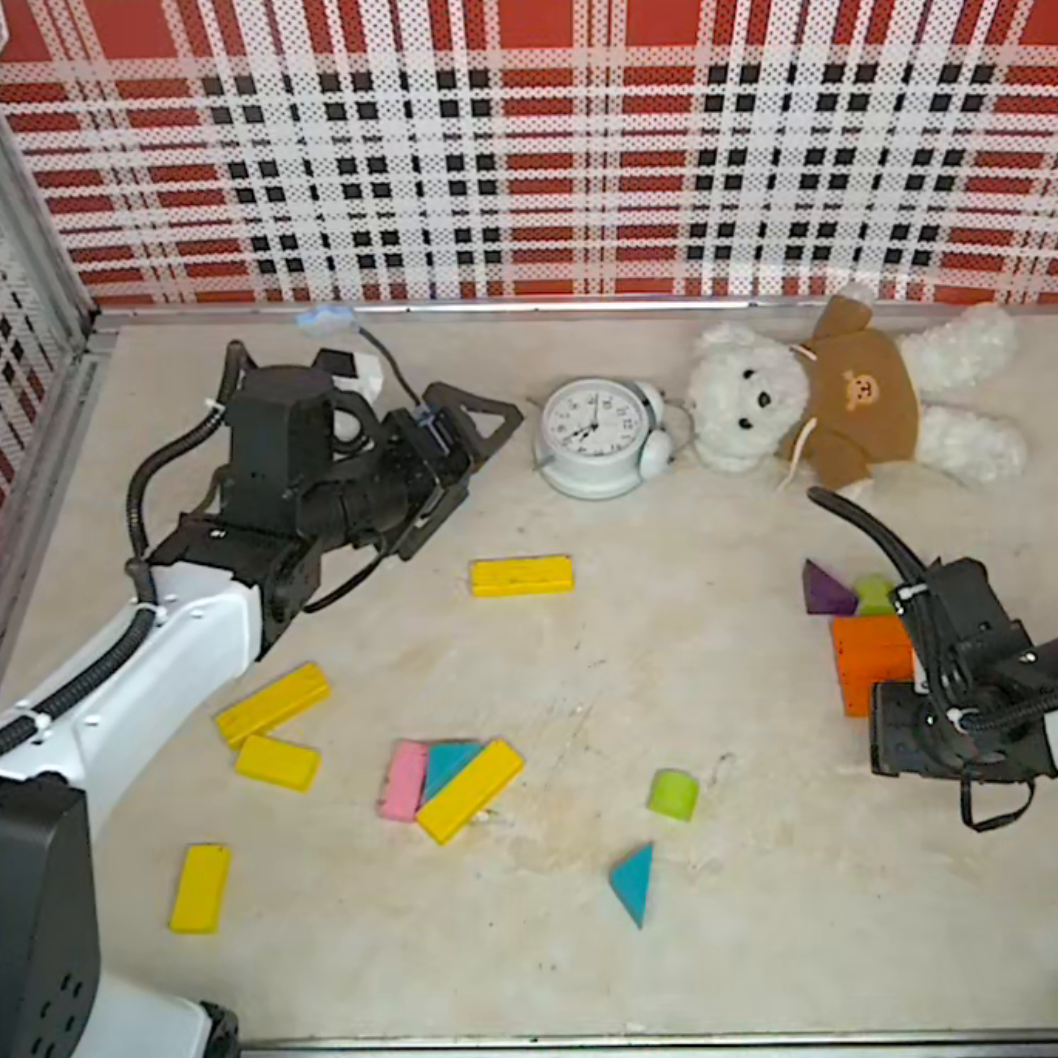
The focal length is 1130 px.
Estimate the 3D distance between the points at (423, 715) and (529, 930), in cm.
19.5
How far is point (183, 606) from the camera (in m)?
0.58
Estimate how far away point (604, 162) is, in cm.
115.4
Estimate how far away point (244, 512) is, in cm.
68.4
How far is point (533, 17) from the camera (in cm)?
101.7
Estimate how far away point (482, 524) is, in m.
1.05
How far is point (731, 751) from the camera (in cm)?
91.8
